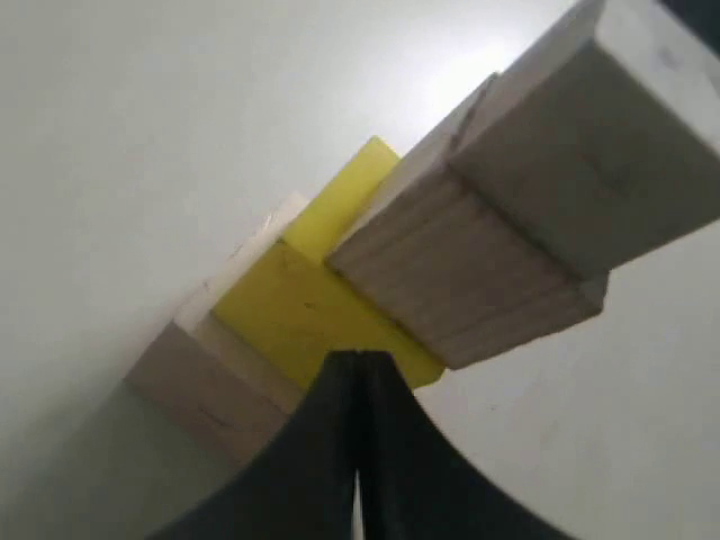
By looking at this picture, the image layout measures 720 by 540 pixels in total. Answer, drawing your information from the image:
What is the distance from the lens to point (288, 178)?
0.33m

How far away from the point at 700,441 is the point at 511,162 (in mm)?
438

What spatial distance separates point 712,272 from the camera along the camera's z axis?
1.840 feet

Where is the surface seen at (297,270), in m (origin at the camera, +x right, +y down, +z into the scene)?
(-0.016, 0.007, 0.150)

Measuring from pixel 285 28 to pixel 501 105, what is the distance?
315 mm

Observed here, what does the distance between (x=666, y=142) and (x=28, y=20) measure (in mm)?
314

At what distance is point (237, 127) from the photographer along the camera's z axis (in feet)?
1.08

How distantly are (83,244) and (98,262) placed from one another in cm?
1.1

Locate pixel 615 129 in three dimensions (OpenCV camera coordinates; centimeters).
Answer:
(4.4, -2.0, 9.5)

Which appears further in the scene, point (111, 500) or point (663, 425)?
point (663, 425)

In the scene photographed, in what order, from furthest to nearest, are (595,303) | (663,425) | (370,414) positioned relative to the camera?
(663,425), (595,303), (370,414)

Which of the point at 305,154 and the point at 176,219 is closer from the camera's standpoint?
the point at 176,219

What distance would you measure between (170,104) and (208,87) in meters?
0.03

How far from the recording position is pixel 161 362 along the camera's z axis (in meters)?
0.21

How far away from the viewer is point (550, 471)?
0.34 m

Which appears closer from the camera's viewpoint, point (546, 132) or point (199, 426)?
point (546, 132)

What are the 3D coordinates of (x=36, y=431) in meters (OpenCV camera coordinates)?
(-0.124, 0.072, 0.216)

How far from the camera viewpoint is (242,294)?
6.76 inches

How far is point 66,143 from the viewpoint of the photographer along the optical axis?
273 millimetres

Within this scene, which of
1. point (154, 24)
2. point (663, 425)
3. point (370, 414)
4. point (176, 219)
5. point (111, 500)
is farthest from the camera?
point (663, 425)

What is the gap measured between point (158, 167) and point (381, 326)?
190 mm

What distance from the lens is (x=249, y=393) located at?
0.19 metres

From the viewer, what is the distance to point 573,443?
36.3 centimetres
